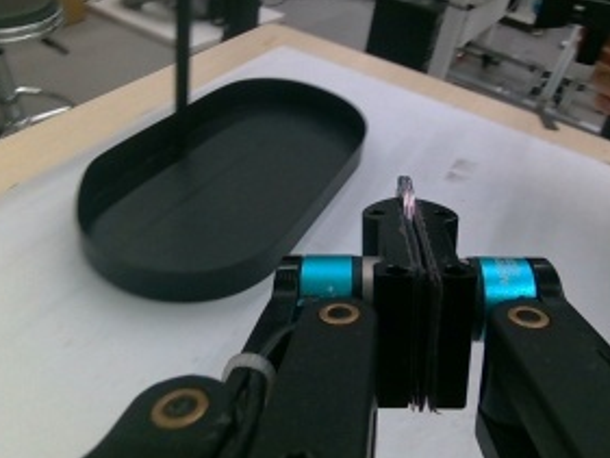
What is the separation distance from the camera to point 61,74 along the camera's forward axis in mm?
1813

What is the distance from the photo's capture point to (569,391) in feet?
0.166

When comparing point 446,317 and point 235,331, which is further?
point 235,331

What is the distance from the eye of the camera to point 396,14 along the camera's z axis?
6.587 feet

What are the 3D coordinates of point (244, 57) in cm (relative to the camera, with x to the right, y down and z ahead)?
(-8.0, -23.2, 64.4)

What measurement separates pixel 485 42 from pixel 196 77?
260.3cm

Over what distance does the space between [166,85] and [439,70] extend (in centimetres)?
173.5

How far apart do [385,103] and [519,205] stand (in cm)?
21.0

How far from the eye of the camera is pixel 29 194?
374mm

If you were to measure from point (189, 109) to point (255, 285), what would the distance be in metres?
0.197

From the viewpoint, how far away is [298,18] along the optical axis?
101.69 inches

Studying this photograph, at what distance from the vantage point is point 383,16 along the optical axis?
6.742 feet

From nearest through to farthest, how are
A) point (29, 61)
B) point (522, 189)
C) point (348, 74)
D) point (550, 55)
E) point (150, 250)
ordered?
point (150, 250)
point (522, 189)
point (348, 74)
point (29, 61)
point (550, 55)

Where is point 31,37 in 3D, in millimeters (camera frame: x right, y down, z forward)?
(-593, -419, 1091)

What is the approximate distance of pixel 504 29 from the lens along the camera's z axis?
118.04 inches

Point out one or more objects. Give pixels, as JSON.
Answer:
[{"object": "clip", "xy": [404, 194]}]

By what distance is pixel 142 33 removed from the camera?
2.166 metres

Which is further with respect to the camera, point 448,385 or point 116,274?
point 116,274
